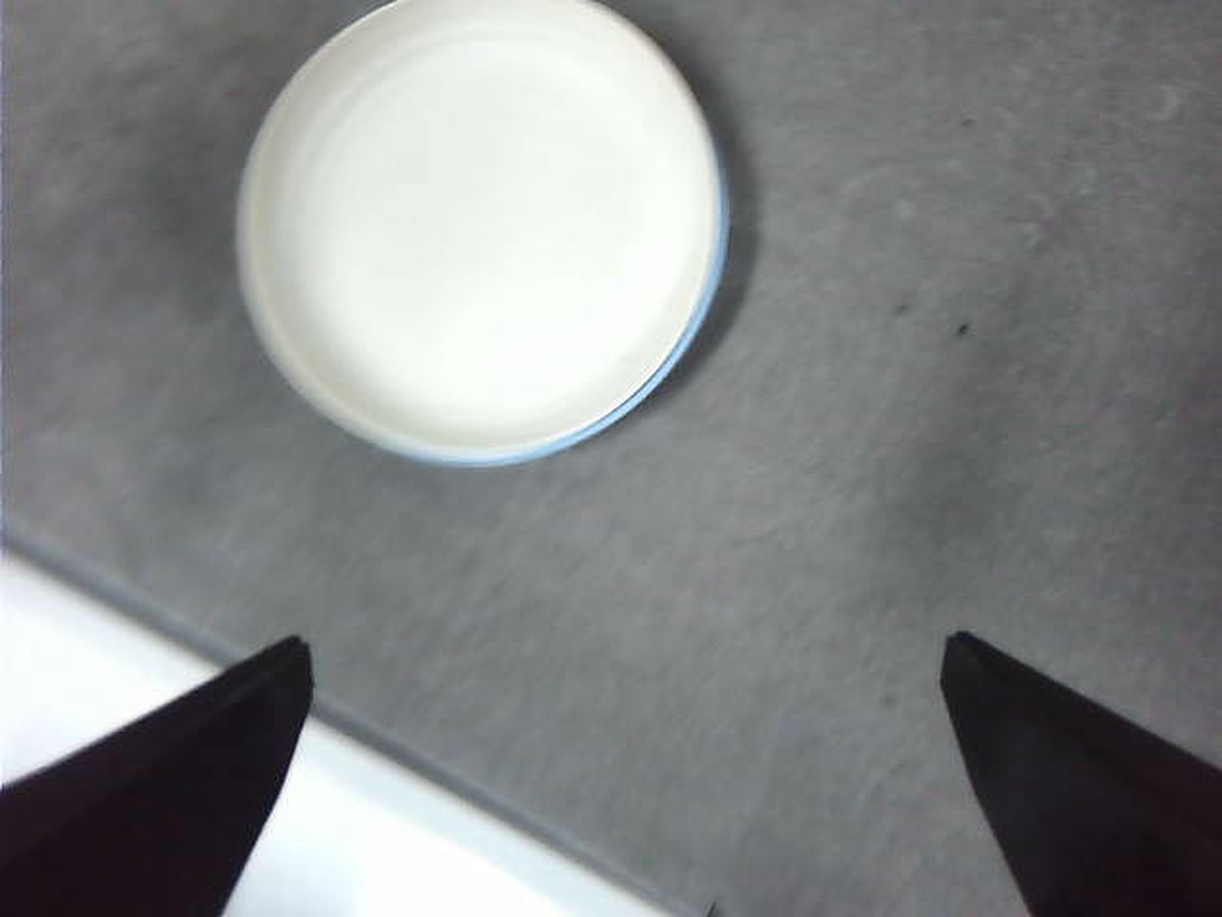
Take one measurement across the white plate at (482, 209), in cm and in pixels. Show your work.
Physical span ~ 21.4 cm
Opposite edges: (239, 232), (726, 232)
Apparent span = 726 - 239 = 487 px
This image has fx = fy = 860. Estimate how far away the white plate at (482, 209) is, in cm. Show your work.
Depth = focal length * physical span / apparent span = 860 * 21.4 / 487 = 37.8 cm
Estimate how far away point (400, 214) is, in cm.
39.0
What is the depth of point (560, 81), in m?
0.377
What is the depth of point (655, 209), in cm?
36.0
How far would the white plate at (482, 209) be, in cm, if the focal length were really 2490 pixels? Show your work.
Depth = focal length * physical span / apparent span = 2490 * 21.4 / 487 = 109.4 cm
